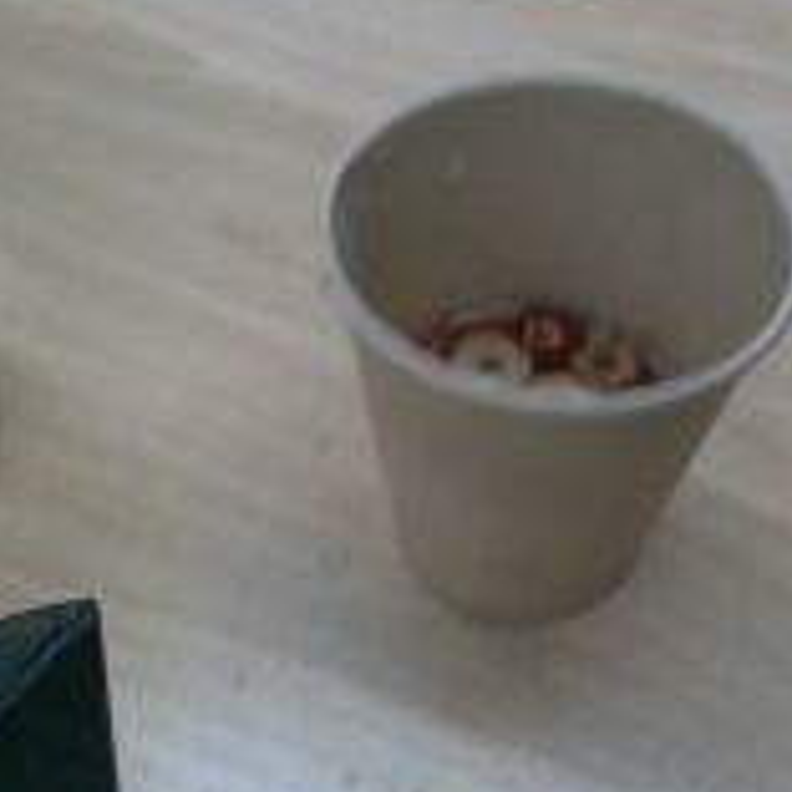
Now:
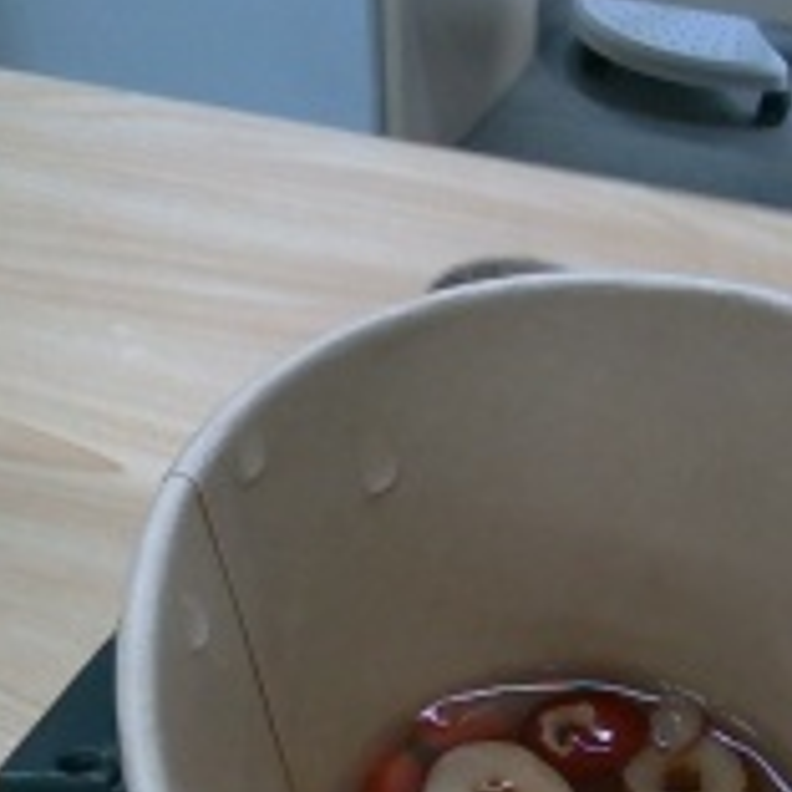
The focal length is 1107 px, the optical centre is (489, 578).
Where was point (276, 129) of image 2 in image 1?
out of view
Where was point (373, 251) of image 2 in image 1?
out of view
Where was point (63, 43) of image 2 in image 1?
out of view
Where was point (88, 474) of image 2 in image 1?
[174, 64]
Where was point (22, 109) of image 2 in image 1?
out of view
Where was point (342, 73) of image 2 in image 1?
out of view
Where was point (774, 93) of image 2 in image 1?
out of view
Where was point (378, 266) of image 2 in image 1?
out of view
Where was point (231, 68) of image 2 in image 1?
out of view
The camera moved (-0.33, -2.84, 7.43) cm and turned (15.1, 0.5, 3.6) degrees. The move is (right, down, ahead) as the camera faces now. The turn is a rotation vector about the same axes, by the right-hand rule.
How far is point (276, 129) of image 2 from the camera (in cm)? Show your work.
Same point in image 1: out of view, so can't triangulate
Estimated depth ≈ 38.4 cm
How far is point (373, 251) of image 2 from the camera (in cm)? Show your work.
Same point in image 1: out of view, so can't triangulate
Estimated depth ≈ 32.9 cm
